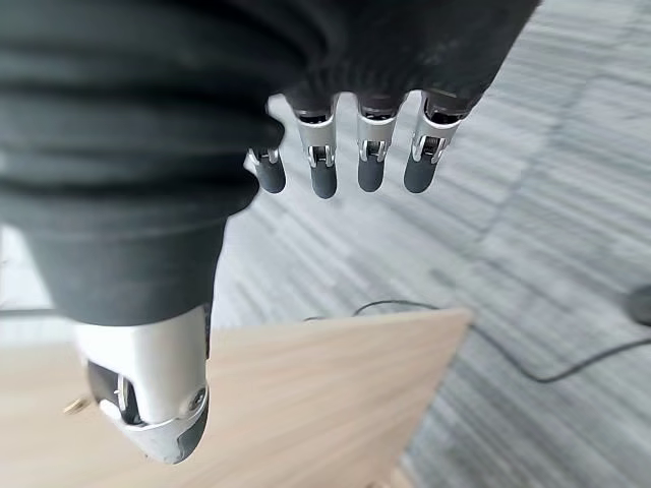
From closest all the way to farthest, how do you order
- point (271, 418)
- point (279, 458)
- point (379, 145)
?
point (379, 145) → point (271, 418) → point (279, 458)

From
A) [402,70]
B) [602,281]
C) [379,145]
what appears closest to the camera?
[402,70]

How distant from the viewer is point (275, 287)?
1.054 meters

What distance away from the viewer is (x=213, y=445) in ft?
0.859

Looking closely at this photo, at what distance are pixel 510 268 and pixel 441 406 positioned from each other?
12.37 inches

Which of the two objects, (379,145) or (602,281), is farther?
(602,281)

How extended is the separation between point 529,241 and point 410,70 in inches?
25.03

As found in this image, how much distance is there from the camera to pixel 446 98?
97 mm

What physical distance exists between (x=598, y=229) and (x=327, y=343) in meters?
0.516

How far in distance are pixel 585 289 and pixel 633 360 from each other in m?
0.122

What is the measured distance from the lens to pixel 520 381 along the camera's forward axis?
0.581m

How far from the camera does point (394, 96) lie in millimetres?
80

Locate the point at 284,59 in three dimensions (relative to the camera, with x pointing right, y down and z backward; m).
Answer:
(-0.004, -0.033, -0.052)

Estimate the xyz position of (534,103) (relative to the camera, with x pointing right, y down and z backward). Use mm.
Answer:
(415, -292, -591)

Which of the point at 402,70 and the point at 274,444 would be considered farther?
the point at 274,444

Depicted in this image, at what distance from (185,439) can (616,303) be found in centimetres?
66.3

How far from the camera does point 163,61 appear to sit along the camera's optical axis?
0.040 m

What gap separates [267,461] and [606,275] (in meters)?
0.580

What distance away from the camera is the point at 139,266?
0.170 ft

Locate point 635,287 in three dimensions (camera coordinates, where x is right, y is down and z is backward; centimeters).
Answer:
(49.9, 4.1, -48.5)

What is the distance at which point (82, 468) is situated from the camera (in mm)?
193

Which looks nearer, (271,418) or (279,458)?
(271,418)

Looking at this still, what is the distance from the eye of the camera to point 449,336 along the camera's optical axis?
546 millimetres
